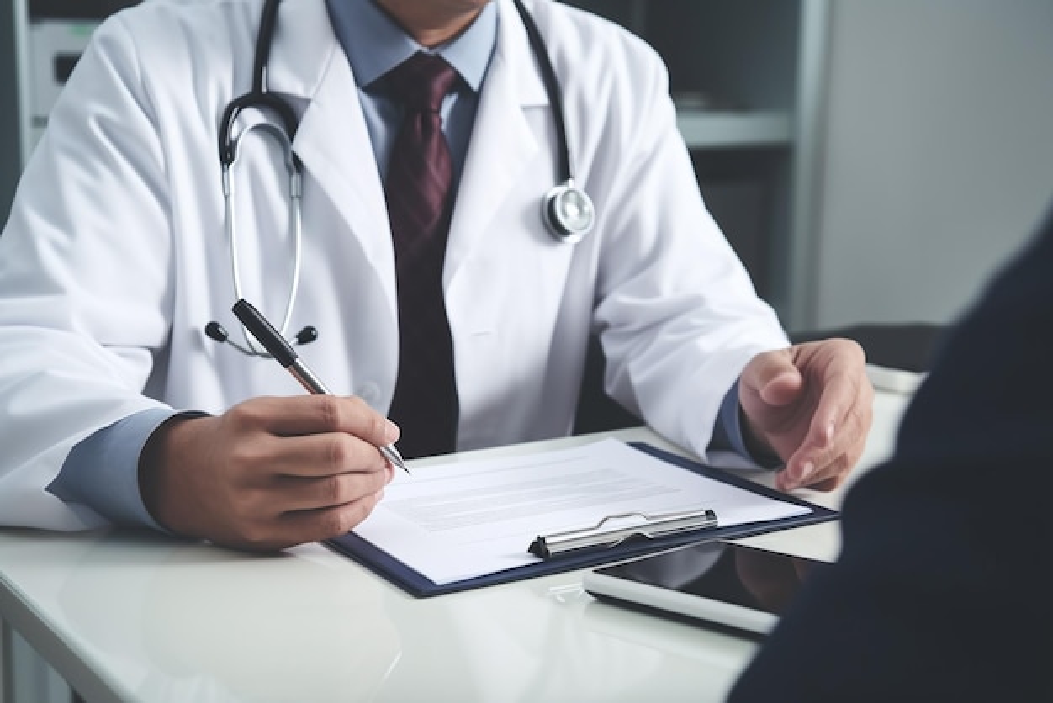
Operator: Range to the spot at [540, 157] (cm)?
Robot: It's about 158.0 centimeters away.
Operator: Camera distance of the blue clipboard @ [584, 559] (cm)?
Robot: The depth is 109.1 centimeters.
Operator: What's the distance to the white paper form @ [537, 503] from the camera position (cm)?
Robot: Maybe 118.1 centimeters.
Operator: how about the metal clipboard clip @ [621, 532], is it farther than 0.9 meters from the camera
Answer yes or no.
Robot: yes
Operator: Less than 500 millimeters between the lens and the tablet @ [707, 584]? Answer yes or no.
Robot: no
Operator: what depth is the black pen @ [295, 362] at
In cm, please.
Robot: About 118.6 centimeters.
